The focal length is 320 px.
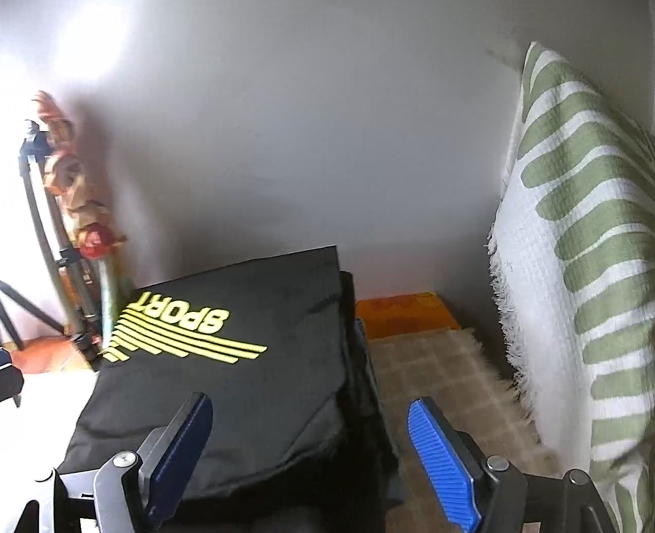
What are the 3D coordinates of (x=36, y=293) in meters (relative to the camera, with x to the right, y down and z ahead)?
(-0.427, 0.021, 0.319)

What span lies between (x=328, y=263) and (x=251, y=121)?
0.548ft

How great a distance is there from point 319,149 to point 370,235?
0.438 ft

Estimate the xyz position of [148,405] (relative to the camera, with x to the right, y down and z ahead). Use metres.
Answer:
(-0.134, 0.100, 0.192)

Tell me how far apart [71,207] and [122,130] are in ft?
0.318

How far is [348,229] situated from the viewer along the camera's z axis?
39.6 centimetres

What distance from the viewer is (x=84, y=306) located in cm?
29.8

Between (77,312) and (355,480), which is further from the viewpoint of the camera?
(77,312)

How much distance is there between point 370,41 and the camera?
26.7 cm

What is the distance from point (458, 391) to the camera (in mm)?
325

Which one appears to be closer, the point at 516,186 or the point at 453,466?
the point at 453,466

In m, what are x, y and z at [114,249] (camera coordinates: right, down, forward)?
(-0.222, -0.025, 0.278)

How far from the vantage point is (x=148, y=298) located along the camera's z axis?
0.296 m

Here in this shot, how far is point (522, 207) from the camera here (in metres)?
0.331

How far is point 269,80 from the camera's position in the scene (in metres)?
0.275

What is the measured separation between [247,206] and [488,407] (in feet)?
1.183

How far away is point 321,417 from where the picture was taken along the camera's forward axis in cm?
16.2

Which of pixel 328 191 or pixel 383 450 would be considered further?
pixel 328 191

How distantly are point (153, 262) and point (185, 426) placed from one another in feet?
1.083

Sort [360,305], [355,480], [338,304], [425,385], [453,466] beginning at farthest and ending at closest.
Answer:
[360,305], [425,385], [338,304], [355,480], [453,466]

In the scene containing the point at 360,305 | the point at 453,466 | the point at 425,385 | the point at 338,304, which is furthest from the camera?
the point at 360,305

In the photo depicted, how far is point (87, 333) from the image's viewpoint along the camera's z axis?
293mm

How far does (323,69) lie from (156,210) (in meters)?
0.240
